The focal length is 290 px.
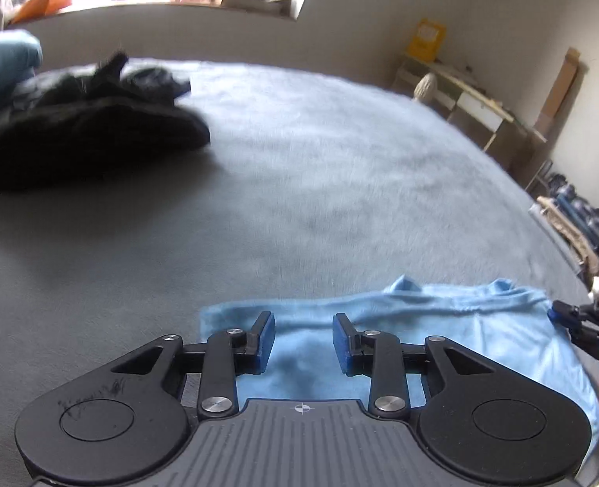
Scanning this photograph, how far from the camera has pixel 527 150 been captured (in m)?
1.283

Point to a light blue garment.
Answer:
[440,329]

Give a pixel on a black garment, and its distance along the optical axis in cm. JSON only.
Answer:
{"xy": [88, 130], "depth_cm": 20.9}

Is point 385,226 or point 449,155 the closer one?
point 385,226

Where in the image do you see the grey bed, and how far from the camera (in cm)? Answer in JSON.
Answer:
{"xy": [302, 168], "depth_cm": 35.4}

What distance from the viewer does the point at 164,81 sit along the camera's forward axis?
30.8cm

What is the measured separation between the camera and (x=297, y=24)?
1150 mm

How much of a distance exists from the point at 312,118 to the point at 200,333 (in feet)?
1.396

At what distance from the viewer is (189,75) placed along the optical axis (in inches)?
20.27

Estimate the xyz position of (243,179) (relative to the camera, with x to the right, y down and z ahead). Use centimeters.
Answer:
(-6.0, -6.8, 30.4)

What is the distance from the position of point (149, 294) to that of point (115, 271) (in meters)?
0.036

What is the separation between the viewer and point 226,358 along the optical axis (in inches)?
3.29

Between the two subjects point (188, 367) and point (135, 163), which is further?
point (135, 163)

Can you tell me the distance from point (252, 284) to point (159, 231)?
0.093m

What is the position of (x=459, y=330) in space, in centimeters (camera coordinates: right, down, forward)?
(14.9, 8.0, 23.4)

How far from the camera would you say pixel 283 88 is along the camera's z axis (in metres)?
0.573

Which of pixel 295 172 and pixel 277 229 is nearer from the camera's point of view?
pixel 277 229

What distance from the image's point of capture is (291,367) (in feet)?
0.563

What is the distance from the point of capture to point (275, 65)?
4.183 feet

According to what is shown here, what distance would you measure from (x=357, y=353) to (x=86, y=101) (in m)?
0.341
